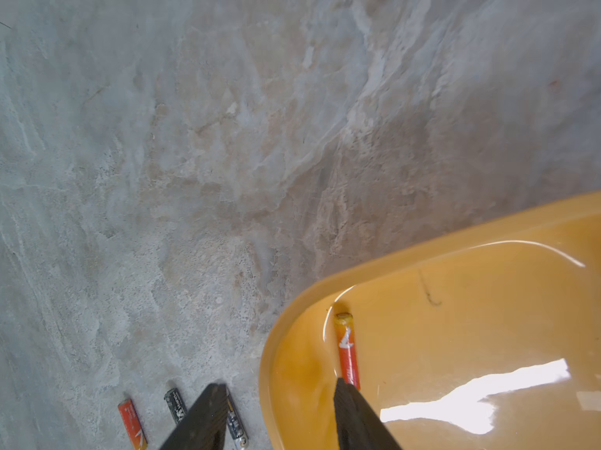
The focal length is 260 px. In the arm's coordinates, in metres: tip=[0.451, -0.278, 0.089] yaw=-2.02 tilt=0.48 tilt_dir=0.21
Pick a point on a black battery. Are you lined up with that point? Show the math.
Black battery: pixel (173, 399)
Where the gripper would land: (314, 325)
Gap right in the picture: about -0.111 m
Gap up in the picture: about -0.074 m
Picture right, in the arm's axes = (cos(yaw), sin(yaw)) = (cos(-2.02), sin(-2.02)) = (-0.434, -0.901)
Picture up, in the arm's axes = (-sin(yaw), cos(yaw)) = (0.901, -0.434)
Move = gap right * picture right + gap up * picture up = -0.111 * (-0.434, -0.901) + (-0.074) * (0.901, -0.434) = (-0.018, 0.132) m
Target = tip + move = (0.451, -0.278) + (-0.018, 0.132) = (0.433, -0.146) m
Length of the move = sqrt((-0.018)^2 + 0.132^2) = 0.133 m
Lined up (within 0.02 m)? 0.133 >= 0.02, so no
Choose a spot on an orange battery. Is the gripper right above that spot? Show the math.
Orange battery: pixel (127, 409)
Where the gripper would land: (314, 325)
Gap right in the picture: about -0.161 m
Gap up in the picture: about -0.094 m
Picture right, in the arm's axes = (cos(yaw), sin(yaw)) = (cos(-2.02), sin(-2.02)) = (-0.434, -0.901)
Picture up, in the arm's axes = (-sin(yaw), cos(yaw)) = (0.901, -0.434)
Move = gap right * picture right + gap up * picture up = -0.161 * (-0.434, -0.901) + (-0.094) * (0.901, -0.434) = (-0.015, 0.186) m
Target = tip + move = (0.451, -0.278) + (-0.015, 0.186) = (0.436, -0.092) m
Length of the move = sqrt((-0.015)^2 + 0.186^2) = 0.187 m
Lined up (within 0.02 m)? 0.187 >= 0.02, so no
